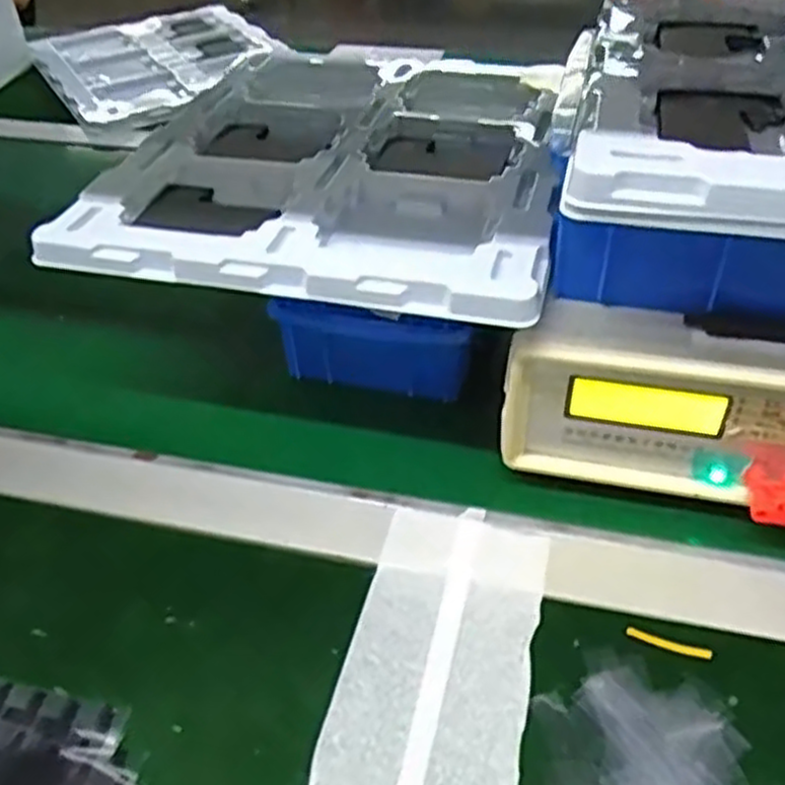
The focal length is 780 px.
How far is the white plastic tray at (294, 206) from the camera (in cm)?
51.8
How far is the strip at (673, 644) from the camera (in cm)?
38.7
